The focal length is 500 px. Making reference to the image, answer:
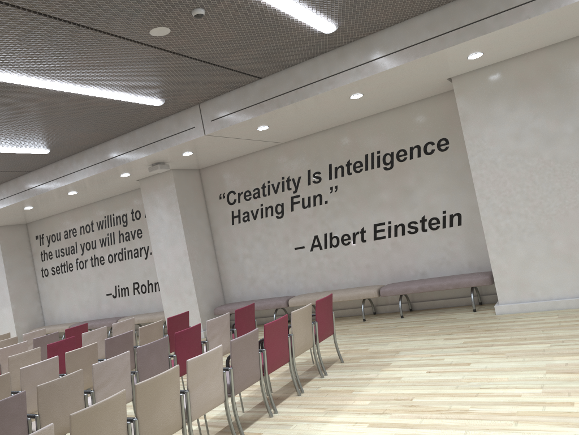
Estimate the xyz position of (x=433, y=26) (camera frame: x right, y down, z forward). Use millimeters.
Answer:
(1715, -2271, 5953)

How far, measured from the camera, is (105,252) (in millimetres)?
12852

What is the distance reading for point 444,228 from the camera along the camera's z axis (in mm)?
8427

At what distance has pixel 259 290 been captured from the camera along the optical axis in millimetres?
10460

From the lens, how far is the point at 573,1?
17.1 feet

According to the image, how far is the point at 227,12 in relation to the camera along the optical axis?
4.98 metres

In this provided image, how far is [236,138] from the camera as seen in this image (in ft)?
28.1

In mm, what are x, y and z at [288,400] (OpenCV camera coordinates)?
(-9, 1934, 5315)

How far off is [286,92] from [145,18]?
2634 millimetres

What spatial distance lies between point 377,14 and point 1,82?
4.29m

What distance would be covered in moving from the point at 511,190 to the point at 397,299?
2.89m

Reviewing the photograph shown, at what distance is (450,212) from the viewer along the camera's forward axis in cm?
835

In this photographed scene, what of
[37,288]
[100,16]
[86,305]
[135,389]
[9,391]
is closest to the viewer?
[135,389]

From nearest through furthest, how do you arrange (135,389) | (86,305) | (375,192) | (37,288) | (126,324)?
(135,389), (126,324), (375,192), (86,305), (37,288)

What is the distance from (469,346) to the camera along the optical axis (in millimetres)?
5946

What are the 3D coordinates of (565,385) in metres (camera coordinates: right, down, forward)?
(2.36, 1.43, 4.29)

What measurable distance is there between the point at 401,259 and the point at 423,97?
279cm

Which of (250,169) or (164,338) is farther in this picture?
(250,169)

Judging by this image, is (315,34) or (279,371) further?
(279,371)

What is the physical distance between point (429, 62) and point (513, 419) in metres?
4.29

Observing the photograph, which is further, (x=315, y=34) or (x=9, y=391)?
(x=315, y=34)

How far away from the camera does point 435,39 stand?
5.96 meters

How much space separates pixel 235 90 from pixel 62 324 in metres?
9.25
